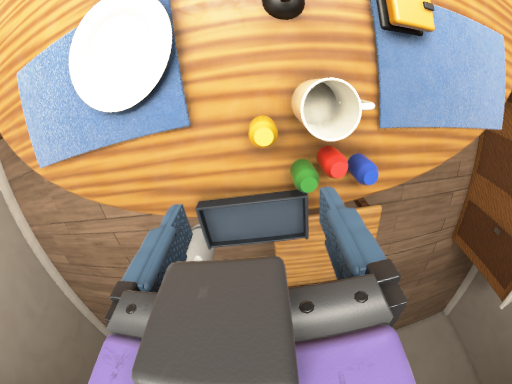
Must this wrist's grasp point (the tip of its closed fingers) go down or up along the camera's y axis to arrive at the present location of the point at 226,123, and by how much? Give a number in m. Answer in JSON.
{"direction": "up", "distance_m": 0.130}

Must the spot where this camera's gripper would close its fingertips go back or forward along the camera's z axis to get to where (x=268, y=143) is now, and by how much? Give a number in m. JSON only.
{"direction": "forward", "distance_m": 0.162}

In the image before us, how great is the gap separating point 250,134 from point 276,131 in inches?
1.51

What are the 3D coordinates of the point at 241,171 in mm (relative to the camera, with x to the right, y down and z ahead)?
(-26, -37, 407)

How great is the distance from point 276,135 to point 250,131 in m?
0.038

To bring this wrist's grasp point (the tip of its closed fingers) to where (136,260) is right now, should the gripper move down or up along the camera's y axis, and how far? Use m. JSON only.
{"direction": "down", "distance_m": 0.021}

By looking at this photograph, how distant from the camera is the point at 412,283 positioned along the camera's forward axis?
1.820m

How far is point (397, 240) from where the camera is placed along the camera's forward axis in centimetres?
152.2

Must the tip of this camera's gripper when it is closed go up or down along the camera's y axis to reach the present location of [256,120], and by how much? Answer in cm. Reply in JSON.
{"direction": "up", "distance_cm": 12.3}

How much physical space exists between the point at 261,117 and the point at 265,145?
0.178 ft

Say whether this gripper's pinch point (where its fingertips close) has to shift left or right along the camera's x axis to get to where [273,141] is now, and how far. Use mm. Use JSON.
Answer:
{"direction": "right", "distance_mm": 28}

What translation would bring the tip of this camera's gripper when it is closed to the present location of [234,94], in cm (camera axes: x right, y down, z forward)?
(-3.2, -17.3, 18.6)

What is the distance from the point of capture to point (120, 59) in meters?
0.289

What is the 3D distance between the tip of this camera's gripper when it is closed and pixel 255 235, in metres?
0.314

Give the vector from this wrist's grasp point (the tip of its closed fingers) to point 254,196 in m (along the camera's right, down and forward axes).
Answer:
(0.000, -0.006, 0.263)

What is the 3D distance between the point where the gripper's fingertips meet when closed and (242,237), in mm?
319

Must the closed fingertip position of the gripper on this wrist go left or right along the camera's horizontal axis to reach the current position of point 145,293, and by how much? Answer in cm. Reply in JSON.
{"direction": "left", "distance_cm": 3.9}

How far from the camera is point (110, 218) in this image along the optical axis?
4.662 ft

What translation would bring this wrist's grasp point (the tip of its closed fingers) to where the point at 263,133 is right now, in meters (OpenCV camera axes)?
(0.013, -0.098, 0.155)

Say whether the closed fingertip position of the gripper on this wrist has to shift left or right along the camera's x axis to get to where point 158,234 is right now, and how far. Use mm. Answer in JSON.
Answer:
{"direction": "left", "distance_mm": 54}
